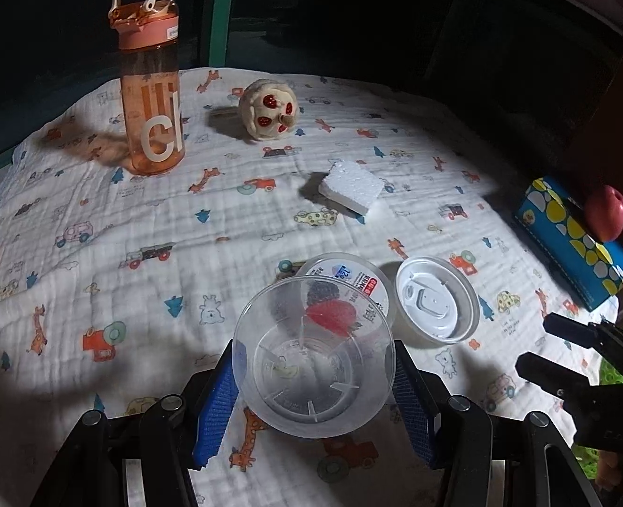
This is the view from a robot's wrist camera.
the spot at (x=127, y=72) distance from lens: 20.8 cm
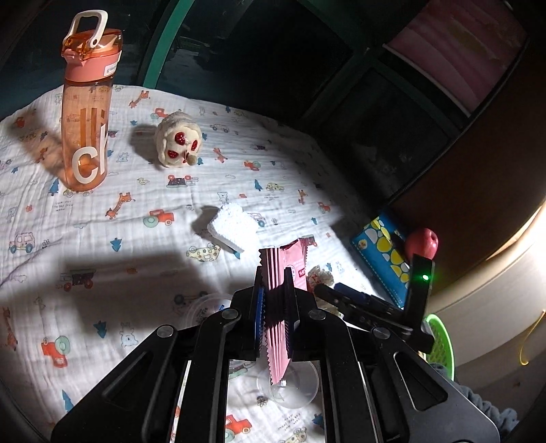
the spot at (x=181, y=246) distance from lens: 25.2 cm
